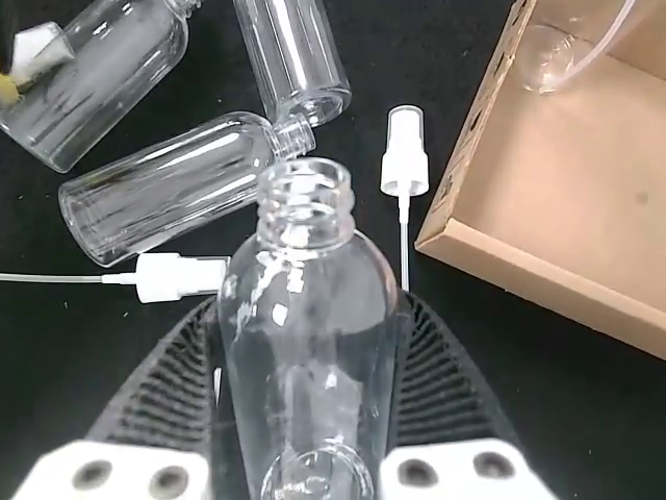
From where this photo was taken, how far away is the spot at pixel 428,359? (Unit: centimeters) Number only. 10.4
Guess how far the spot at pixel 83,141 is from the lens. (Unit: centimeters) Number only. 22.2
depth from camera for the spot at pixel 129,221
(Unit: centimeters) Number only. 21.3
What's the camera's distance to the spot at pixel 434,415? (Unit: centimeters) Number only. 9.1
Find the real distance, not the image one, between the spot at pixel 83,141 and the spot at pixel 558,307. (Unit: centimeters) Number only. 23.8
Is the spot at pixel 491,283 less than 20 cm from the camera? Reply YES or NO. NO
